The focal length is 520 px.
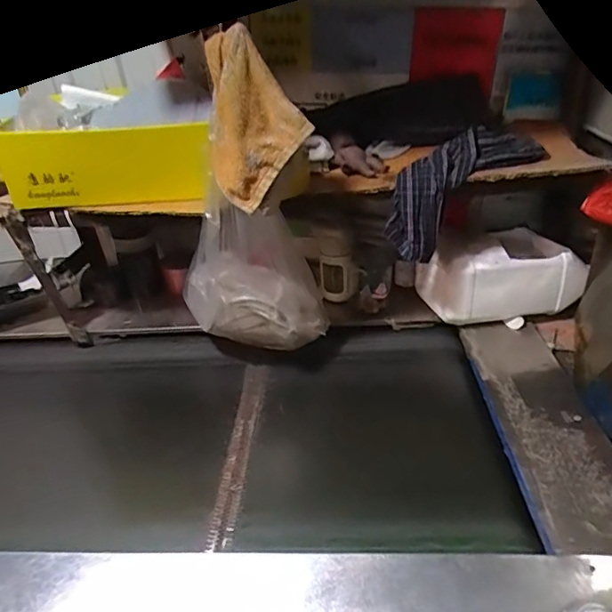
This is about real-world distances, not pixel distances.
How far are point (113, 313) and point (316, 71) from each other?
2.073 feet

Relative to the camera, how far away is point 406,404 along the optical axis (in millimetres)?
809

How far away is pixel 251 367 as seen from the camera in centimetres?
89.4

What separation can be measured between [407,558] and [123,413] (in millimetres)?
606

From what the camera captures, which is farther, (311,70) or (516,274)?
(311,70)

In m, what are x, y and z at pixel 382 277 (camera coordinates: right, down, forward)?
(0.150, -0.056, 1.007)

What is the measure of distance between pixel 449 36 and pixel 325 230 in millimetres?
447

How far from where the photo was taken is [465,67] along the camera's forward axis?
1.058 metres

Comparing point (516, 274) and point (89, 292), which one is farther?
point (89, 292)

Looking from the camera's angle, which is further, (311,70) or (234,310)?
(311,70)

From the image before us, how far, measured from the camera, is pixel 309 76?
1029mm

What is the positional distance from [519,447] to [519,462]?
0.98 inches

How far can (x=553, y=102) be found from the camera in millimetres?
997

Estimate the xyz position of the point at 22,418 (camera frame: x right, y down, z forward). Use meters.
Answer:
(-0.508, 0.202, 0.927)

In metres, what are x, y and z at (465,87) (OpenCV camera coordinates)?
(0.322, -0.441, 1.044)

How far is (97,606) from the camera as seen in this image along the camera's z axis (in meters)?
0.512

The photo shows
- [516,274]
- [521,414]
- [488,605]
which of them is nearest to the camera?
[488,605]

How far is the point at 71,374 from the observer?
3.073 ft

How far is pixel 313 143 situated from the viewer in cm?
91.2

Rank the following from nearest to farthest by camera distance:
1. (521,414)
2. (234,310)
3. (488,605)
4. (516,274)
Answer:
(488,605), (521,414), (234,310), (516,274)

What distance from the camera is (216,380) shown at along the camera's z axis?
0.922m

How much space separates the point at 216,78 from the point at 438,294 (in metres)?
0.531

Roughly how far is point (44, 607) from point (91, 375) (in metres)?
0.472
